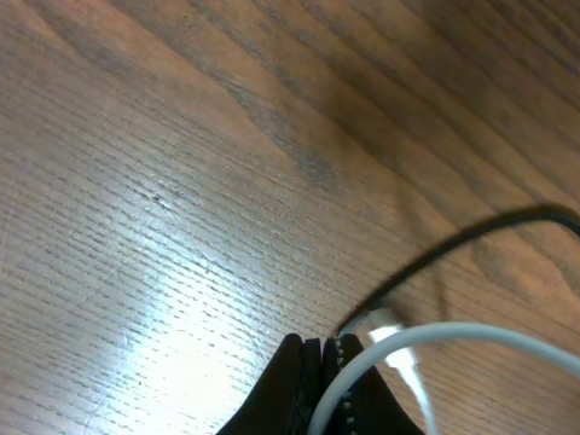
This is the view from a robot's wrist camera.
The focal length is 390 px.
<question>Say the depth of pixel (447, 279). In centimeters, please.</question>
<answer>15.8 cm.</answer>
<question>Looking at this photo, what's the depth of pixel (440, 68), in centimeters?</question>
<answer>13.8 cm.</answer>
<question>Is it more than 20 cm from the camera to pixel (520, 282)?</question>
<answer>No.</answer>
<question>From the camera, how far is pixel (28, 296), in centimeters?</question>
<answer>16.0 cm.</answer>
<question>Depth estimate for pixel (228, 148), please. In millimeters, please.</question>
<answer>145 mm.</answer>
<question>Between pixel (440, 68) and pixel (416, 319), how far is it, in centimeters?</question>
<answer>10.1 cm.</answer>
